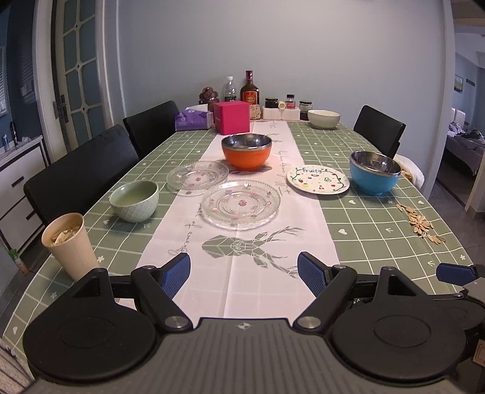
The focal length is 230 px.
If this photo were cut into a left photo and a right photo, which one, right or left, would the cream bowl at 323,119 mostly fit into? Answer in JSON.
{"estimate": "right"}
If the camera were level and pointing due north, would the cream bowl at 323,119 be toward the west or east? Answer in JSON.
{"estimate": "east"}
